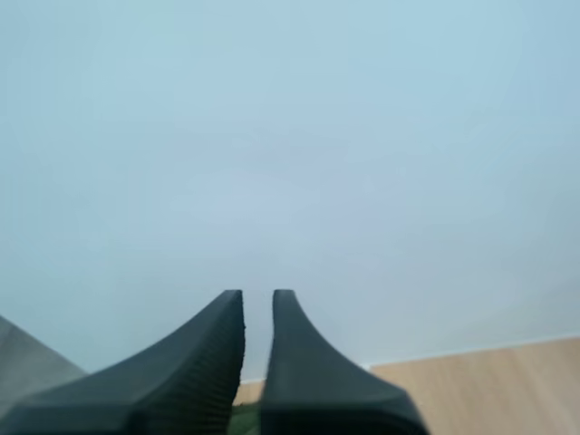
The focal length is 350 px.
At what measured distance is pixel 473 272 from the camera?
1.254 feet

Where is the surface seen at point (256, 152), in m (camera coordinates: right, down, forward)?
(-0.026, -0.041, 0.228)

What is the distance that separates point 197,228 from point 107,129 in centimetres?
10.1

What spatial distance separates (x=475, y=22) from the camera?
0.181 m

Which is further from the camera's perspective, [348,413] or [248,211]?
[248,211]

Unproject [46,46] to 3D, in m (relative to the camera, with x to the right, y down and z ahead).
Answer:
(-0.118, -0.080, 0.166)

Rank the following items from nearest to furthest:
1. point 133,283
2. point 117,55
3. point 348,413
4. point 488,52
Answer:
point 348,413 < point 117,55 < point 488,52 < point 133,283

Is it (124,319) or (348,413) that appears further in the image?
(124,319)

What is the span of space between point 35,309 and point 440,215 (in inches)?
15.22

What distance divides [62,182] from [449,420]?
0.435 meters

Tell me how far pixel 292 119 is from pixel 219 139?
46mm

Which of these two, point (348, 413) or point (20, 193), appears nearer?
point (348, 413)

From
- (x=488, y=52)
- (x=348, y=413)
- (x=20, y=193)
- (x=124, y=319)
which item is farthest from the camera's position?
(x=124, y=319)

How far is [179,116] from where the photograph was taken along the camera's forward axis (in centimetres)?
20.1

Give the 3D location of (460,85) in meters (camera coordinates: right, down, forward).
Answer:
(0.098, -0.078, 0.208)

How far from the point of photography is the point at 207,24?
16.7cm

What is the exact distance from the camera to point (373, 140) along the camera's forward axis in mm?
232

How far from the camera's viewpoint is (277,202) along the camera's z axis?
26.5 cm

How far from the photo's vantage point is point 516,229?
333 millimetres

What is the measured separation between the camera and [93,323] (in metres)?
0.368

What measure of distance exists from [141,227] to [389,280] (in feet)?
0.822

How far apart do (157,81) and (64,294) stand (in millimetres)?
242

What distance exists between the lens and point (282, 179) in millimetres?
248
